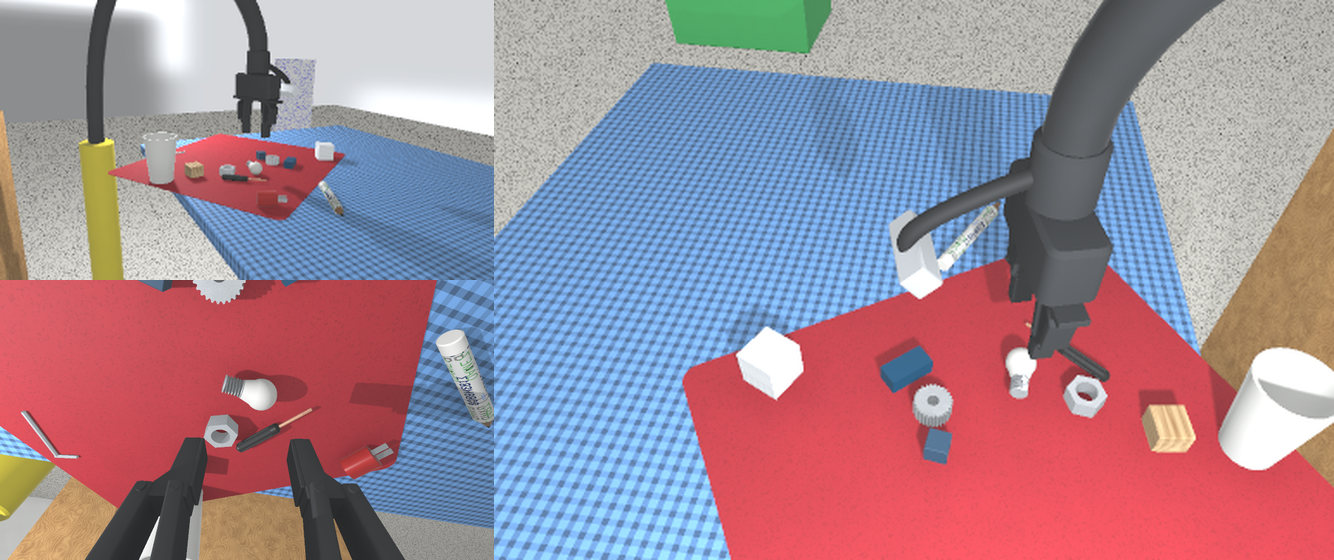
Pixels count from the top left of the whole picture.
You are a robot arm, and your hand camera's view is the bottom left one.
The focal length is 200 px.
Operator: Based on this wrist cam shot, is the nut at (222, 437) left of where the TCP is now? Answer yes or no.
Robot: yes
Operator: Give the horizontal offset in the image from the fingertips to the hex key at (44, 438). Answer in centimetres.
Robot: 23.7 centimetres to the left
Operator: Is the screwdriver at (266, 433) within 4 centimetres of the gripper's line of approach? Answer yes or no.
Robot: no
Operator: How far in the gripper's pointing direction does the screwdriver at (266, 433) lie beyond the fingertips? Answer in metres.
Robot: 0.079 metres
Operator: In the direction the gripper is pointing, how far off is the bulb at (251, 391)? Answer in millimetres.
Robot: 66 millimetres
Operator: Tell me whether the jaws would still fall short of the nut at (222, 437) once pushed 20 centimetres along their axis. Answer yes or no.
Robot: no
